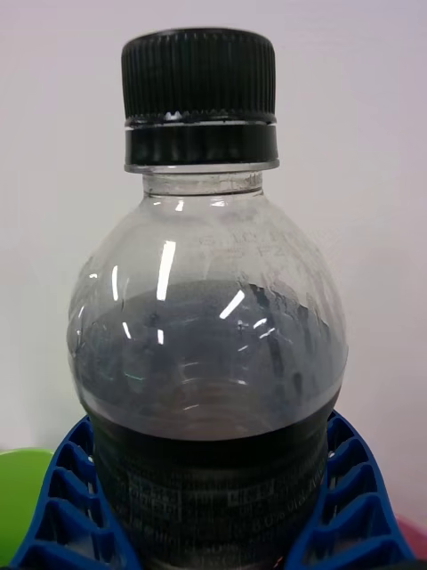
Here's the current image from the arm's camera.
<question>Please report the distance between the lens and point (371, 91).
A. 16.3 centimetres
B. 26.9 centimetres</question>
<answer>B</answer>
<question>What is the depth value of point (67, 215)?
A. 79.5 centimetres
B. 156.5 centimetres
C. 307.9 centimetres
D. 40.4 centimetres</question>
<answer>D</answer>
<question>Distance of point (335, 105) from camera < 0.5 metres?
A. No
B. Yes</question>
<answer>B</answer>
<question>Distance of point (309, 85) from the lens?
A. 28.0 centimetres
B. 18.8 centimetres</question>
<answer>A</answer>
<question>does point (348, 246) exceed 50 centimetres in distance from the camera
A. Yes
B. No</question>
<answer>B</answer>
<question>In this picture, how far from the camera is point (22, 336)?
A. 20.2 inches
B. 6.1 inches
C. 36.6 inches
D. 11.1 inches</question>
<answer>A</answer>
